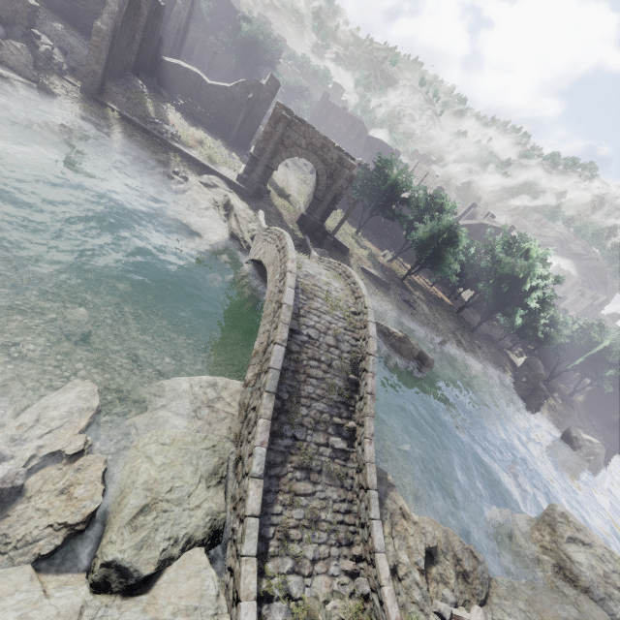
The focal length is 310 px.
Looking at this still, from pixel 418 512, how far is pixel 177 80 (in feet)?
120

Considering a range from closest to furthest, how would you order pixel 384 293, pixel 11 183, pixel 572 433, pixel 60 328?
pixel 60 328, pixel 11 183, pixel 384 293, pixel 572 433

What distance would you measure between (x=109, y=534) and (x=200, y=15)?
2867 inches

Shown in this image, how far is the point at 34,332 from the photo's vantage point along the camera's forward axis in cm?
901

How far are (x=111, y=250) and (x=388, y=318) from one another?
2120 cm

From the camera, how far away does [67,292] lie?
35.6 ft

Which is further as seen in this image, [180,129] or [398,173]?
[398,173]

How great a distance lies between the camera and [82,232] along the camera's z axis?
44.5 feet

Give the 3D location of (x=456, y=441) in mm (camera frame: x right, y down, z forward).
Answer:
(9905, 8859, 20922)

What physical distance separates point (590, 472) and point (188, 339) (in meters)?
42.7

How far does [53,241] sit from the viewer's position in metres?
12.3

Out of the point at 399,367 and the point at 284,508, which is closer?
the point at 284,508

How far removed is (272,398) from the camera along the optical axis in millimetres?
8602

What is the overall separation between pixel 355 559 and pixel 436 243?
29.9 metres

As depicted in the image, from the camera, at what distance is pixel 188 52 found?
48750 mm

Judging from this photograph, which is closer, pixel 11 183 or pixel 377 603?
pixel 377 603

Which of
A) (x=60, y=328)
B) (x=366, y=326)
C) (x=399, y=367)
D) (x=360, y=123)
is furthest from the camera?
(x=360, y=123)

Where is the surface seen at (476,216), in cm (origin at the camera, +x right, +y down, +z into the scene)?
(3008, -1693, 5612)

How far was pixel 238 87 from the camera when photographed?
29.0 meters

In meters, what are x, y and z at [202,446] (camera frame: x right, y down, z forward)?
(-2.83, 3.59, 8.19)

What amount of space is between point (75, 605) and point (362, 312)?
10.9m

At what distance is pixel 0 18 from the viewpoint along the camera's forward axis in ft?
57.0

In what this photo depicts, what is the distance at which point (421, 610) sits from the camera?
8.60 meters
